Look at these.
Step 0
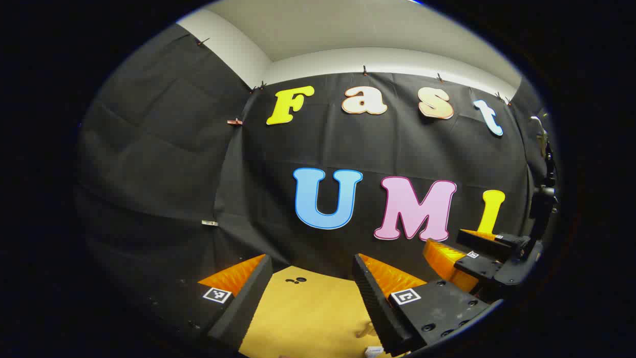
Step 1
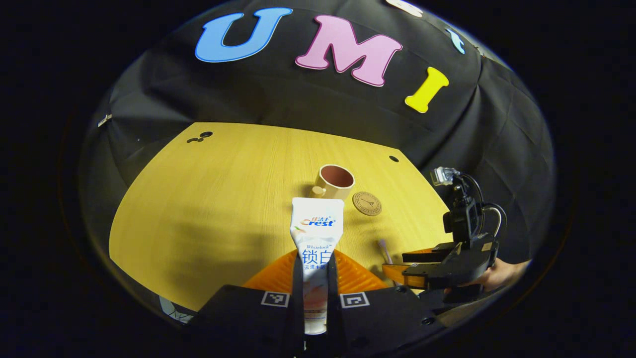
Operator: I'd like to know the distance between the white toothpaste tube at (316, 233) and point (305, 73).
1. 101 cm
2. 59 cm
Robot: 2
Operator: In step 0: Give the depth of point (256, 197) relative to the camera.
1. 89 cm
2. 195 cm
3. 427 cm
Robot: 1
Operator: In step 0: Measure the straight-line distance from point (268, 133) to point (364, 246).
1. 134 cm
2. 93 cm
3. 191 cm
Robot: 2
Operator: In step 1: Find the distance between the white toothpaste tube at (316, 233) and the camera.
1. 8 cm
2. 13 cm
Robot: 2
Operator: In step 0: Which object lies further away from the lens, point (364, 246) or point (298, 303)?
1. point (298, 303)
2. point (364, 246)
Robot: 2
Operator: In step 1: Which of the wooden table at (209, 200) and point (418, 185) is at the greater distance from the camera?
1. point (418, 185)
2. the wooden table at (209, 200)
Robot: 1
